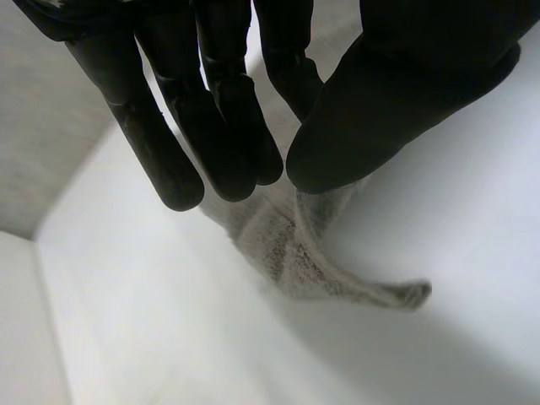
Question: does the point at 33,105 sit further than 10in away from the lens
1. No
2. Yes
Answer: 2

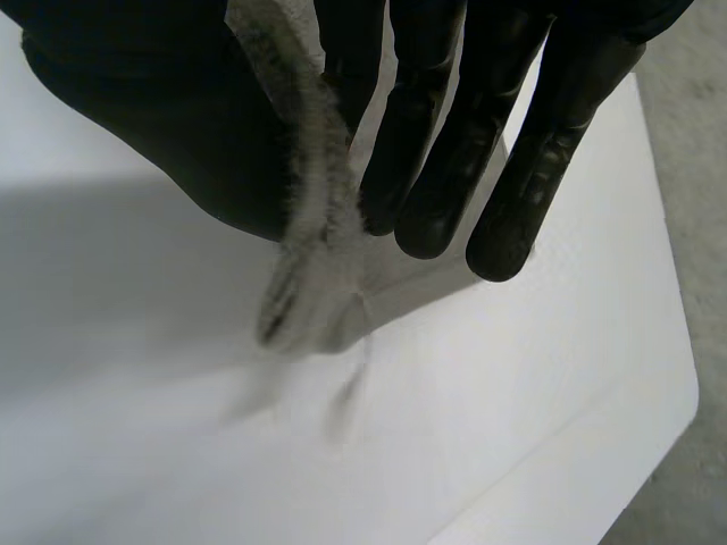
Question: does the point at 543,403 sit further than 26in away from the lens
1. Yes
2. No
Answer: 2

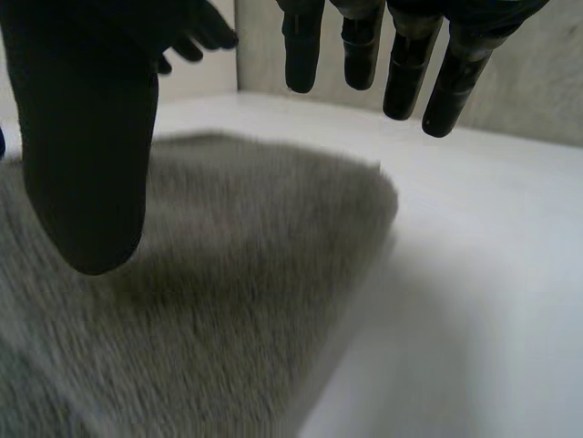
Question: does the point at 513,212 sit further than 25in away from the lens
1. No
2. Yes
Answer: 1

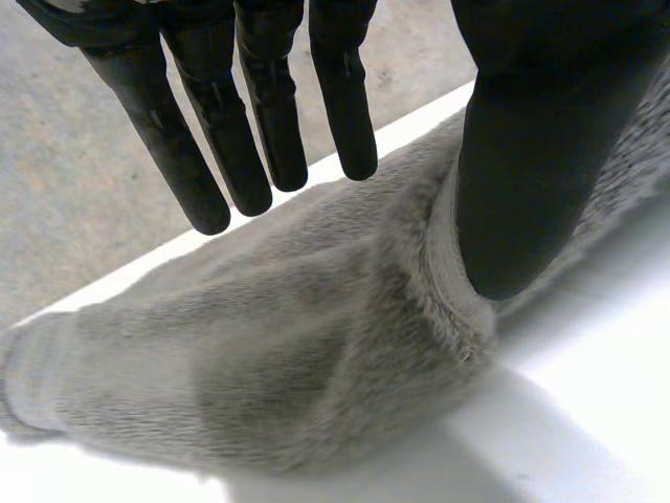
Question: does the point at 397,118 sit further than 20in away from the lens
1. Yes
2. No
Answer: 1

